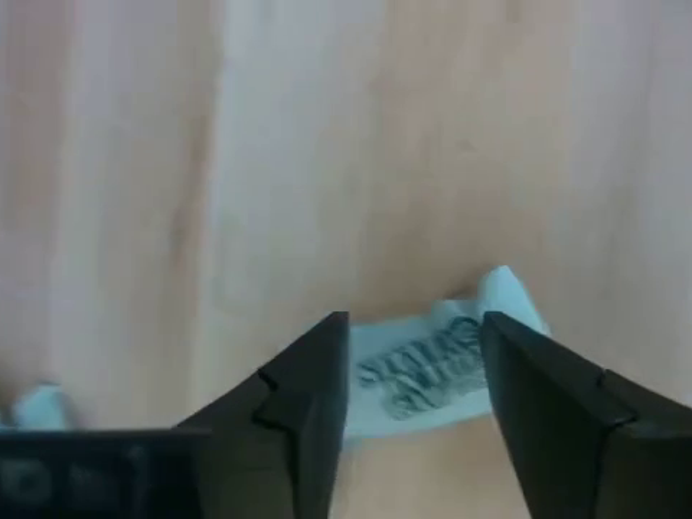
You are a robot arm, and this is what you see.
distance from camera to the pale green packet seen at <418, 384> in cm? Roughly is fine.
~11 cm
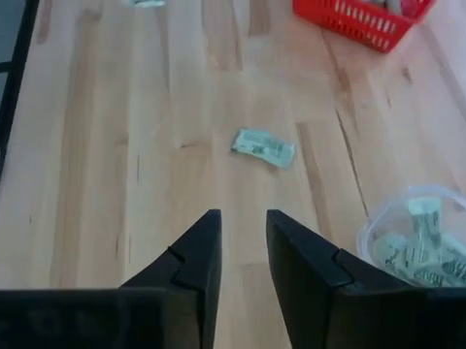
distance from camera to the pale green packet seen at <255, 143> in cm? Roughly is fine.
~32 cm
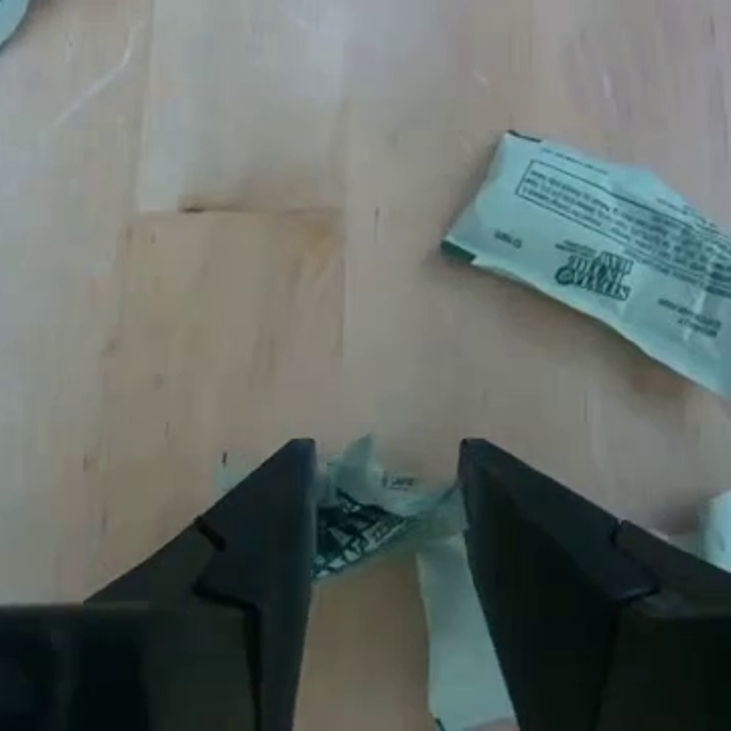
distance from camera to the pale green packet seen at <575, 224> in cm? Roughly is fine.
~12 cm
